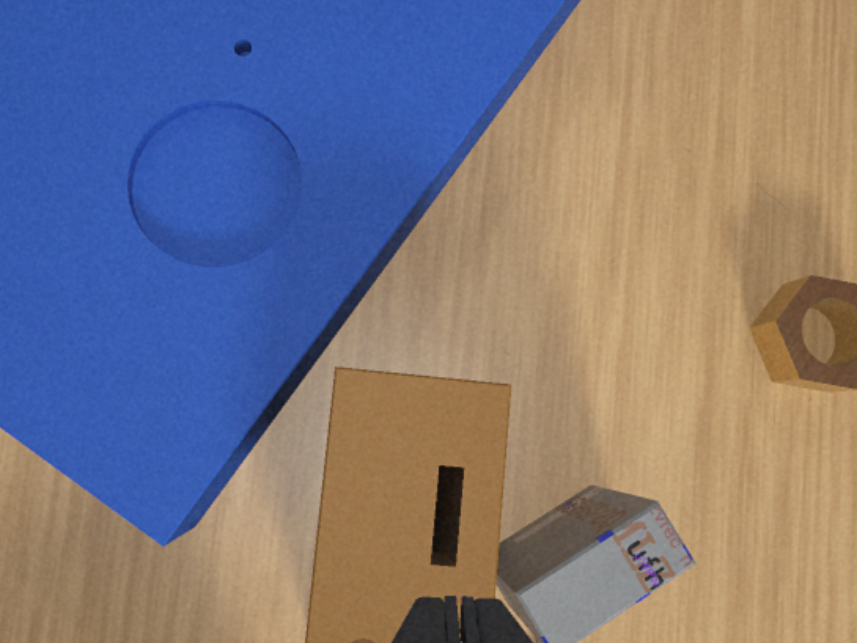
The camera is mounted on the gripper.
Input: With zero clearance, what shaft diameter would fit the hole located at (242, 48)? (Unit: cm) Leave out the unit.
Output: 0.5
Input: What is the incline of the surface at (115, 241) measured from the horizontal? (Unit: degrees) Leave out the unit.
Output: 0
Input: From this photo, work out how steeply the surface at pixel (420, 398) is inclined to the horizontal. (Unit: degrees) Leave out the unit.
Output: 0
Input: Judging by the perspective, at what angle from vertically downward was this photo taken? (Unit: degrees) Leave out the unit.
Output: 9
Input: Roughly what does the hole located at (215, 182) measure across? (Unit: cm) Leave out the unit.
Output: 4.6
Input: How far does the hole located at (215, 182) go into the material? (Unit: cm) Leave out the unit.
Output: 0.5
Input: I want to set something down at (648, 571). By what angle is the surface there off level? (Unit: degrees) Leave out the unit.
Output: 0
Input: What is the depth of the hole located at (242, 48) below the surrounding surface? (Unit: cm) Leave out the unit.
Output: 0.7
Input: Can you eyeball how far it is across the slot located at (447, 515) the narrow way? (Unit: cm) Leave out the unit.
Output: 0.6
